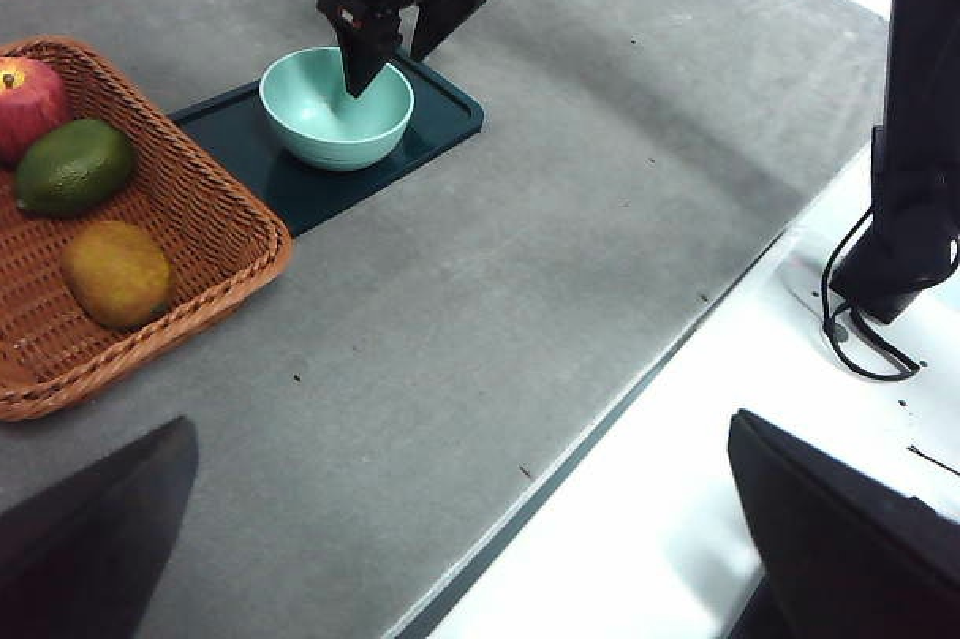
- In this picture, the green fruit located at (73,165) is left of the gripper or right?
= left
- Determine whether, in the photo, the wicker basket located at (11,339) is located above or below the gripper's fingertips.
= Above.
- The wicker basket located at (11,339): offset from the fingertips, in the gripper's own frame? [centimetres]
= left 27.7 / down 12.8 / forward 29.0
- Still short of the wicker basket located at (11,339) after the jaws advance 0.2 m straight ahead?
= Yes.
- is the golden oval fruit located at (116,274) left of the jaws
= Yes.
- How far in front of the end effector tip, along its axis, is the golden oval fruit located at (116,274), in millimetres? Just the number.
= 294
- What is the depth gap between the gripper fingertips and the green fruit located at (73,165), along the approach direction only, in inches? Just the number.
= 14.3
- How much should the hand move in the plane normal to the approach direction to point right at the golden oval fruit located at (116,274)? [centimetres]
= left 20.9 / down 8.7
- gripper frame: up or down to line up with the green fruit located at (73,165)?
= down
